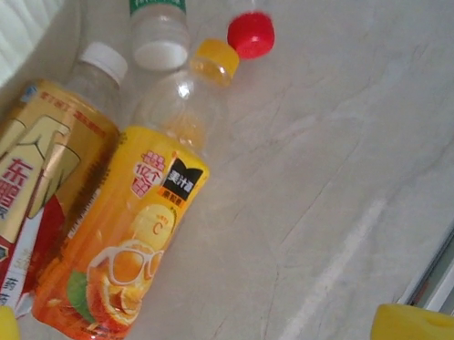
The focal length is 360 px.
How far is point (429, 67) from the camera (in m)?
0.287
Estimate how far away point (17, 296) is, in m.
0.198
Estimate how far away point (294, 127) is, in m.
0.275
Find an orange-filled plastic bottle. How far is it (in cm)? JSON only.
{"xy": [92, 288], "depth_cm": 19.4}
